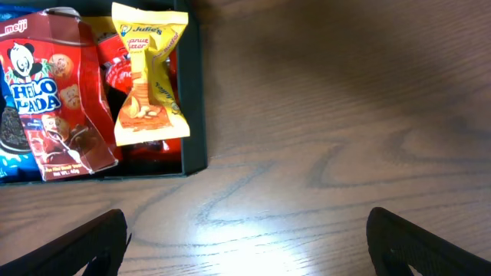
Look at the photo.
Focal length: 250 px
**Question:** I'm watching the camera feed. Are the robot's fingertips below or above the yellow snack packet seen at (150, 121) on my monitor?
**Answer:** below

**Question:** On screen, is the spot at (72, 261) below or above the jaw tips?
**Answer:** below

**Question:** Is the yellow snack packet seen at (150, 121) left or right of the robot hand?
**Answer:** left

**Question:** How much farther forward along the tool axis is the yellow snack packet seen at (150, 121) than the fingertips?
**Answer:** about 12.2 cm

